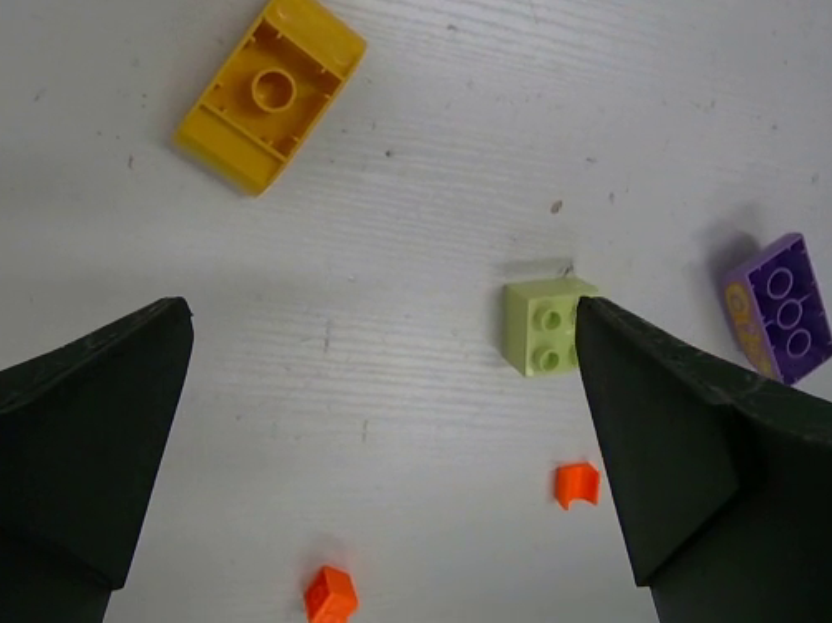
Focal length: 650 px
Please indicate whether the orange-red lego located at (x=330, y=600) is to the left or right of the robot's gripper in the image.
left
Is the orange-red lego located at (x=330, y=600) to the right of the pale green brick located at (x=537, y=307) or to the left of it, in the image?
left
If you start at the orange-red lego located at (x=330, y=600) and move toward the pale green brick located at (x=537, y=307) in the picture, do you go down or up?
up
